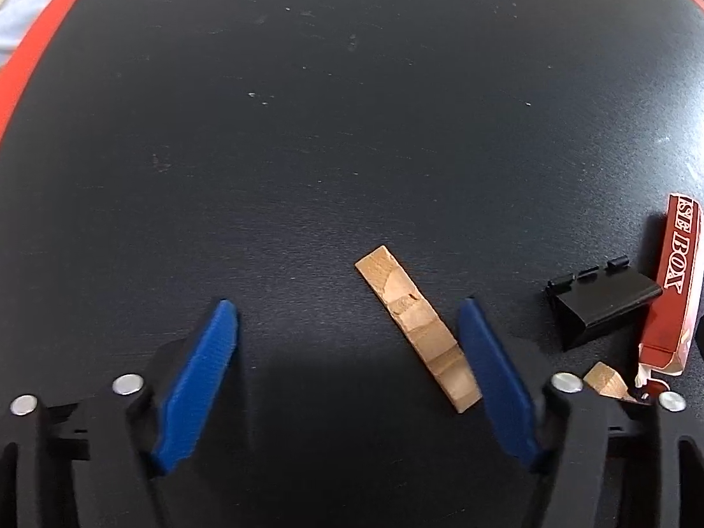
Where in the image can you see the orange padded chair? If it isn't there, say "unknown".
unknown
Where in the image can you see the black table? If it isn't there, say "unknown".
<343, 95>
